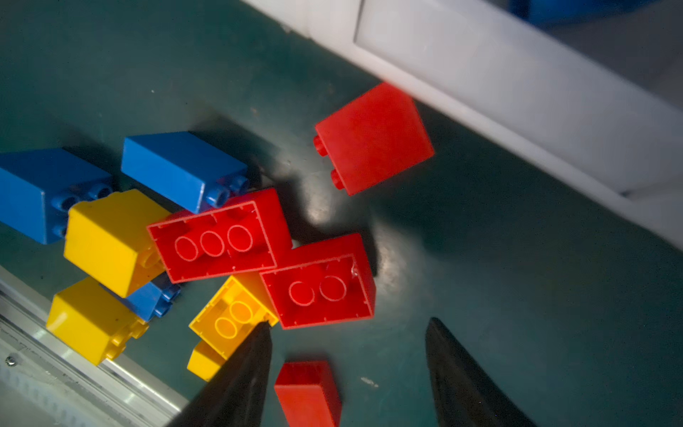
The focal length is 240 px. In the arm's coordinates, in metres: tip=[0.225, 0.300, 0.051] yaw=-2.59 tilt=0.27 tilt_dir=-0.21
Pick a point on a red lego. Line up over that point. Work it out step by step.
Red lego: at (373, 138)
Going straight down, the gripper lands at: (348, 302)
Offset right in the image ≈ 0.009 m
Offset up in the image ≈ 0.070 m
Image right, in the arm's axes = (cos(yaw), sin(yaw)) = (cos(-2.59), sin(-2.59)) = (-0.852, -0.524)
Image up, in the arm's axes = (-sin(yaw), cos(yaw)) = (0.524, -0.852)
Move = offset right × image right + offset up × image up = 0.009 × (-0.852, -0.524) + 0.070 × (0.524, -0.852) = (0.029, -0.064) m
New position = tip + move = (0.225, 0.300) + (0.029, -0.064) = (0.254, 0.236) m
Distance to move = √(0.029² + (-0.064)²) = 0.070 m
Lined up to begin with (within 0.02 m)? 0.070 ≥ 0.02, so no
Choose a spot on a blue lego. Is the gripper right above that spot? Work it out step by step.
Blue lego: at (181, 166)
Going straight down, the gripper lands at: (348, 302)
Offset right in the image ≈ -0.070 m
Offset up in the image ≈ 0.060 m
Image right, in the arm's axes = (cos(yaw), sin(yaw)) = (cos(-2.59), sin(-2.59)) = (-0.852, -0.524)
Image up, in the arm's axes = (-sin(yaw), cos(yaw)) = (0.524, -0.852)
Move = offset right × image right + offset up × image up = -0.070 × (-0.852, -0.524) + 0.060 × (0.524, -0.852) = (0.091, -0.014) m
New position = tip + move = (0.225, 0.300) + (0.091, -0.014) = (0.316, 0.286) m
Distance to move = √(0.091² + (-0.014)²) = 0.092 m
Lined up (within 0.02 m)? 0.092 ≥ 0.02, so no
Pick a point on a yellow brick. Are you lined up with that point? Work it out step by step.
Yellow brick: at (110, 246)
Going straight down, the gripper lands at: (348, 302)
Offset right in the image ≈ -0.118 m
Offset up in the image ≈ 0.021 m
Image right, in the arm's axes = (cos(yaw), sin(yaw)) = (cos(-2.59), sin(-2.59)) = (-0.852, -0.524)
Image up, in the arm's axes = (-sin(yaw), cos(yaw)) = (0.524, -0.852)
Move = offset right × image right + offset up × image up = -0.118 × (-0.852, -0.524) + 0.021 × (0.524, -0.852) = (0.112, 0.044) m
New position = tip + move = (0.225, 0.300) + (0.112, 0.044) = (0.337, 0.344) m
Distance to move = √(0.112² + 0.044²) = 0.120 m
Lined up (within 0.02 m)? 0.120 ≥ 0.02, so no
